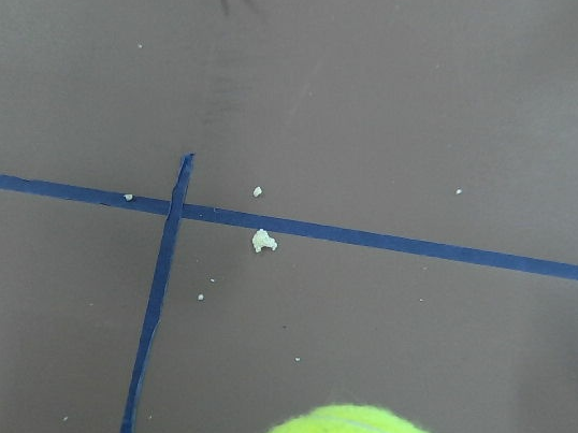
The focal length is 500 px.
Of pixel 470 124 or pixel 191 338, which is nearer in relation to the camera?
pixel 191 338

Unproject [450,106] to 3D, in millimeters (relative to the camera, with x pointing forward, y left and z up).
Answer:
(348, -114, 77)

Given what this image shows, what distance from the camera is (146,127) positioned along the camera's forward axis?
0.347 meters

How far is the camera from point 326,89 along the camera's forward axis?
1.154 ft

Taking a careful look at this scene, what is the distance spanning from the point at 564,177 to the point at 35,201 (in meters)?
0.357

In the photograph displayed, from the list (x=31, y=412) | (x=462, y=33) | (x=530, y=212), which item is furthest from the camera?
(x=462, y=33)

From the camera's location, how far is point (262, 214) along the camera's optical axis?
334 millimetres

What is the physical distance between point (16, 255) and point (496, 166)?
325 millimetres

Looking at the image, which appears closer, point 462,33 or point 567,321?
point 567,321

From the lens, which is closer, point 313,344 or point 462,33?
point 313,344

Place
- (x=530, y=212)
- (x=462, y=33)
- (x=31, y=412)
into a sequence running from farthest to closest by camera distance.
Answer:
(x=462, y=33) > (x=530, y=212) > (x=31, y=412)

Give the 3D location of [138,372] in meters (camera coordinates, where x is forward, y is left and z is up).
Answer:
(0.313, 0.094, -0.097)

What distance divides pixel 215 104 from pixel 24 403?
0.743ft

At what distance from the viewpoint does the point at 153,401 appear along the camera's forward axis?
0.309m

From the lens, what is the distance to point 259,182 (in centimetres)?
33.8

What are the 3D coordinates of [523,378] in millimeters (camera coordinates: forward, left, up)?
(309, -150, -103)

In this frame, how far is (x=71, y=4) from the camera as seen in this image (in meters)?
0.365

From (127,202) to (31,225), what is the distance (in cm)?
6.3

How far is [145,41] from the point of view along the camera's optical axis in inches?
14.16

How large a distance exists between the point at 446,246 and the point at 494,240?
0.109 ft

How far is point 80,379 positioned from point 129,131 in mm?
164

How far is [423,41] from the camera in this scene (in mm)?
359

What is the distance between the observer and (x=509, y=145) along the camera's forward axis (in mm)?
342
